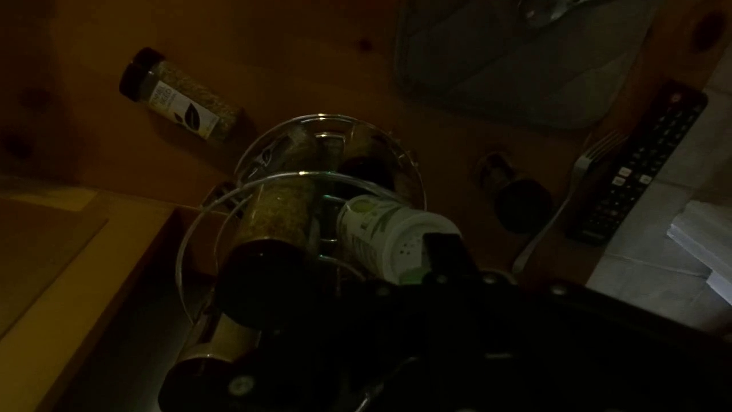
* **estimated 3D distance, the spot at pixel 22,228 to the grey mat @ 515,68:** 44.1 cm.
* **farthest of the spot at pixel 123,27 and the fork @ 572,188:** The fork @ 572,188.
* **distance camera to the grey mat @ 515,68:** 36.8 cm.
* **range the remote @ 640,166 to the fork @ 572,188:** 6.2 cm.
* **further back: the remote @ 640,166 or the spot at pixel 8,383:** The remote @ 640,166.
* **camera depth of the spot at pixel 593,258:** 48.0 cm.
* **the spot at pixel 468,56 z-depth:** 36.3 cm.
